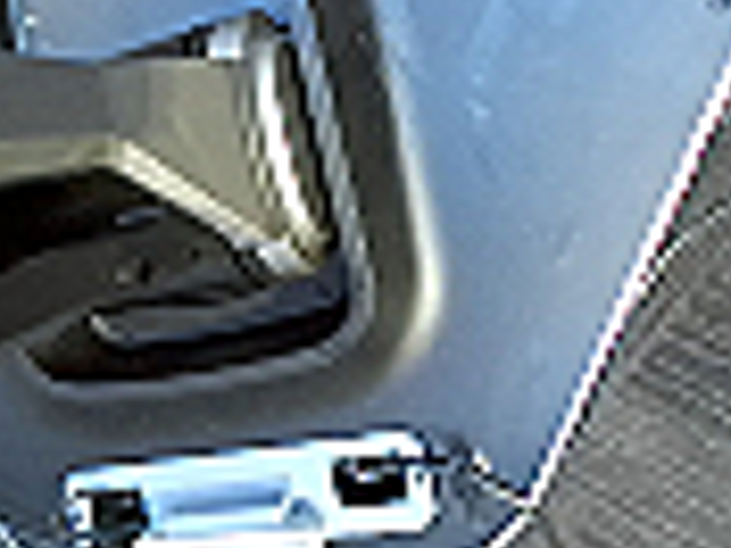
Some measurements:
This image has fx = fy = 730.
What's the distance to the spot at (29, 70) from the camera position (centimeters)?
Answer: 18.7 centimeters
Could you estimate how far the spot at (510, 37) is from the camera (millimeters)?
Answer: 366 millimeters
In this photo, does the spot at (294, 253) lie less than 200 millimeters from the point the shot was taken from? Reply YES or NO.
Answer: NO
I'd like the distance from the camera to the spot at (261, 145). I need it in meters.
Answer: 0.308 meters
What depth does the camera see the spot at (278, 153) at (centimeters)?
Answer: 31.3 centimeters
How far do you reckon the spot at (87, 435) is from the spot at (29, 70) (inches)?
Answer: 11.4 inches
